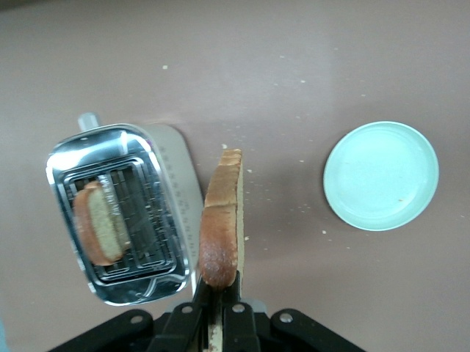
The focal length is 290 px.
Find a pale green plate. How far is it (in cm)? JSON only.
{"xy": [381, 176], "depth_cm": 51.9}
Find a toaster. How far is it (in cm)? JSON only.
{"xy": [117, 213], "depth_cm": 37.7}
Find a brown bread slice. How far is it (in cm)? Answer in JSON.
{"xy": [221, 217], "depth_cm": 15.2}
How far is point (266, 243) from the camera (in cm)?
56.2
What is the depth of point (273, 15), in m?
0.484
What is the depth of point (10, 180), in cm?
56.6
